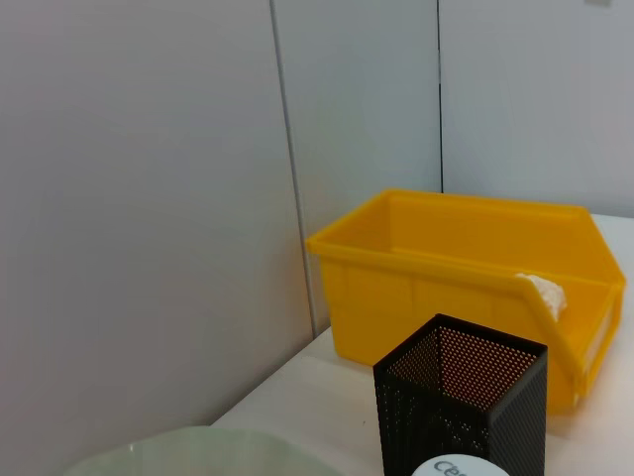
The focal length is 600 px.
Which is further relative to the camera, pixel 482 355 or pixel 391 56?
pixel 391 56

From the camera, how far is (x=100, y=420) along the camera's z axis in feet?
1.289

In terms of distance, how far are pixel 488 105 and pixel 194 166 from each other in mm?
530

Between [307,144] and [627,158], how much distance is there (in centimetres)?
45.4

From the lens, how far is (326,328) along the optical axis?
604 mm

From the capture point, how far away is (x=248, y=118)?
1.536ft

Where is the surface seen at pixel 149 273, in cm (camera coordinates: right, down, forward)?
(-10.8, 2.2, 40.7)

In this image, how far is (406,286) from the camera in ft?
1.493

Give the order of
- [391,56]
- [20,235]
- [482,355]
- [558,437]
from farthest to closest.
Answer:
[391,56]
[558,437]
[482,355]
[20,235]

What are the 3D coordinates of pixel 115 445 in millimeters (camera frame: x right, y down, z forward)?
(-130, 137, 407)

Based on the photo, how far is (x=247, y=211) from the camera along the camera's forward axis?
483mm

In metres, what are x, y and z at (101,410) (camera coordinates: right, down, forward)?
(-0.134, 0.110, 0.393)

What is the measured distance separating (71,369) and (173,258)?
9.9 centimetres

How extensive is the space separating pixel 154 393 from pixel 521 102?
24.07 inches

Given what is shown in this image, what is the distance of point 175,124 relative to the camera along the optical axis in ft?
1.338

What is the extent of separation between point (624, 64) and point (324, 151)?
0.408 m

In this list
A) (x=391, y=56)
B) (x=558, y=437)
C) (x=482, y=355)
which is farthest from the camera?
(x=391, y=56)

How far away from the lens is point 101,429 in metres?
0.395

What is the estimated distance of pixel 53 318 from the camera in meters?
0.354

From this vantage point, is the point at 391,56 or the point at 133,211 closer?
the point at 133,211

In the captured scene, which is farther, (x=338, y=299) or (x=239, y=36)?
(x=338, y=299)

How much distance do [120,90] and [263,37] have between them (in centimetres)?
14.5

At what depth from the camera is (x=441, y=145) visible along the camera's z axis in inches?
34.61
